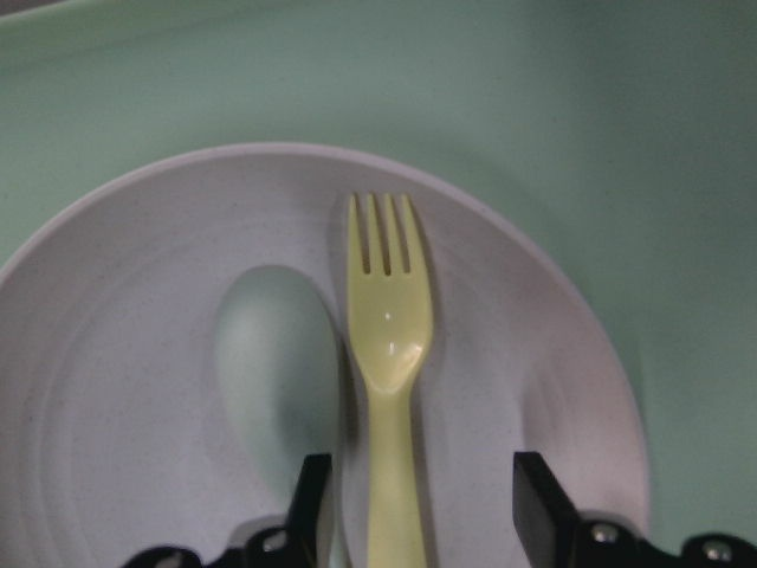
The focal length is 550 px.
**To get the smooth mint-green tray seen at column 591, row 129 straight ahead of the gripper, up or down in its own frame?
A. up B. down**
A

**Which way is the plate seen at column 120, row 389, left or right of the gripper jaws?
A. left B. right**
A

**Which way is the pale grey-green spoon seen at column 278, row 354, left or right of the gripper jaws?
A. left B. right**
A

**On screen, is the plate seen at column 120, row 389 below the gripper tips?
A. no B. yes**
A

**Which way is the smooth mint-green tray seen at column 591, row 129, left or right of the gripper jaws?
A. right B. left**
A

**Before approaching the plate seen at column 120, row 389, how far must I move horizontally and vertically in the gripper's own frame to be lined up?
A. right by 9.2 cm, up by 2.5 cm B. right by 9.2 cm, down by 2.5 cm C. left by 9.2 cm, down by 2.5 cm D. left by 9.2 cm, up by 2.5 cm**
D

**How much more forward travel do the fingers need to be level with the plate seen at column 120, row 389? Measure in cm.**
0.9 cm.

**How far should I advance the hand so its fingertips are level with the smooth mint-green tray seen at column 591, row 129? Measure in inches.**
0.6 in.

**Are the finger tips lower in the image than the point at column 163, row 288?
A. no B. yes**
B

